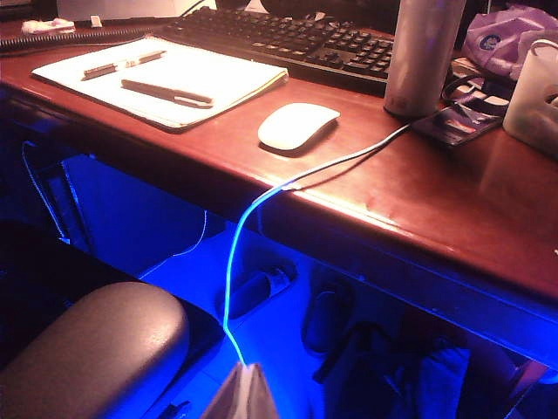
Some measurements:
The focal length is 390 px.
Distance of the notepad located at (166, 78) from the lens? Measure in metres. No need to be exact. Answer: 0.54 metres
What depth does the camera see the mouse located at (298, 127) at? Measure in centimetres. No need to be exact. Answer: 42 centimetres
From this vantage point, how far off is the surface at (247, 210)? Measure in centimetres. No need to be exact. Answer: 36 centimetres
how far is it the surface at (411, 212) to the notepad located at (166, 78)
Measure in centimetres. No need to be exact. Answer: 39 centimetres
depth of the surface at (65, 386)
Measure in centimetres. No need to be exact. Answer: 25 centimetres
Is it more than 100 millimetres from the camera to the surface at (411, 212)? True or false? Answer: True
